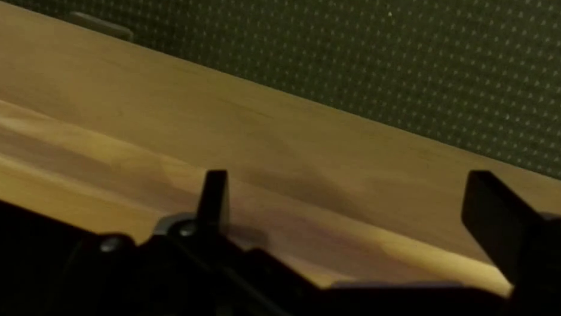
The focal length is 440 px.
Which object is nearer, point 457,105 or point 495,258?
point 495,258

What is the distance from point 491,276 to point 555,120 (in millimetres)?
822

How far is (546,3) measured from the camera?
76.8 cm

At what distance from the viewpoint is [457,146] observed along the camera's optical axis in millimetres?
893

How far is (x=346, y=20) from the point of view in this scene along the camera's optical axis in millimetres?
829

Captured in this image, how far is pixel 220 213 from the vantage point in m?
0.129

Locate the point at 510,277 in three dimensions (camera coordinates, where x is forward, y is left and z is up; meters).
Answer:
(0.137, -0.070, -0.036)

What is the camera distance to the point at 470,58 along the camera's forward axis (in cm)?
82.3

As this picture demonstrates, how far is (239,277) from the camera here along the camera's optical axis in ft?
0.295

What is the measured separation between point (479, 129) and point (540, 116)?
0.353 feet

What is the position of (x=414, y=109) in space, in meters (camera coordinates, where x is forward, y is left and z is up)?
(0.877, -0.266, 0.097)

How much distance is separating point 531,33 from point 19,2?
3.338ft

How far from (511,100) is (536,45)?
105mm

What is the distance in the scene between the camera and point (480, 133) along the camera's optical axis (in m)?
0.877

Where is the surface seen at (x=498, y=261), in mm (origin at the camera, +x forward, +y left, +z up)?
(141, -68, -33)

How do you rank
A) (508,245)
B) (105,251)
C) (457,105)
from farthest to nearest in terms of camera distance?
(457,105), (508,245), (105,251)

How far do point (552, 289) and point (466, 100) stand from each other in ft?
2.737

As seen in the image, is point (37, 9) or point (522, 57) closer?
point (522, 57)

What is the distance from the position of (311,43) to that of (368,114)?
183 mm

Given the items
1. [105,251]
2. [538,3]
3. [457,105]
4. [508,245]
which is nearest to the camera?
[105,251]

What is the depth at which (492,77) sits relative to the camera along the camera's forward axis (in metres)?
0.830

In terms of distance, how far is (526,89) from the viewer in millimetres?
830
